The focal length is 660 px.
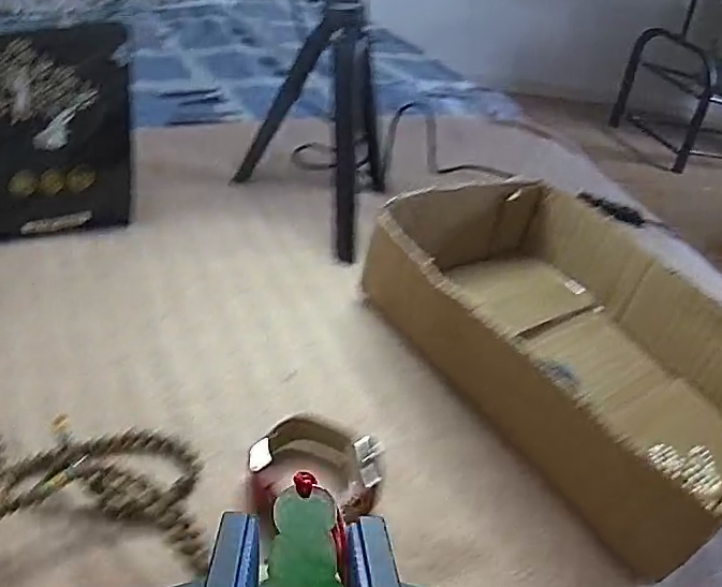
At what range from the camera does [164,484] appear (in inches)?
11.05

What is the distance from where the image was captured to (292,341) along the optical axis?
0.377 m

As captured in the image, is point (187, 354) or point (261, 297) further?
point (261, 297)

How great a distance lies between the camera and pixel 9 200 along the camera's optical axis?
39.9cm

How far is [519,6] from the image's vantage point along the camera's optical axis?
1.932m

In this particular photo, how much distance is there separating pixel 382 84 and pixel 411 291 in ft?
1.849

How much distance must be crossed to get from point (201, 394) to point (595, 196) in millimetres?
449

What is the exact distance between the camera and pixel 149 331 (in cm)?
36.2

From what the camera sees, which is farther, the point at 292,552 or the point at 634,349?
the point at 634,349

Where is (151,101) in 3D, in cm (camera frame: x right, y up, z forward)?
(-22.7, 21.8, 69.1)

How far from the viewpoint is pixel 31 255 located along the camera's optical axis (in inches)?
15.89

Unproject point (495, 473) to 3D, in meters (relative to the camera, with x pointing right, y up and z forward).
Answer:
(0.069, -0.090, 0.322)

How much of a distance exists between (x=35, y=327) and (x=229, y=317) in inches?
4.52

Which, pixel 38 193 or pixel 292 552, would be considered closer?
pixel 292 552

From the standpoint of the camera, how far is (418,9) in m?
1.820

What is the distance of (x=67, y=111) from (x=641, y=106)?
7.576ft

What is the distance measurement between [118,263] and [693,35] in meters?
2.088

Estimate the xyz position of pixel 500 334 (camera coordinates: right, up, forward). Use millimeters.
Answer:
(67, -19, 314)

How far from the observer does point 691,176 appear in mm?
1868

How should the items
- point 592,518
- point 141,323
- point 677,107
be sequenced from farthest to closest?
point 677,107 > point 141,323 > point 592,518

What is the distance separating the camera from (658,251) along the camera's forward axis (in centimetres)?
58.6

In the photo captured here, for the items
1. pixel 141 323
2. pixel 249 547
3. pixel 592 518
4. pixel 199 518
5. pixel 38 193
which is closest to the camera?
pixel 249 547

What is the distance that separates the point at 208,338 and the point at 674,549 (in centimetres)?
27.0
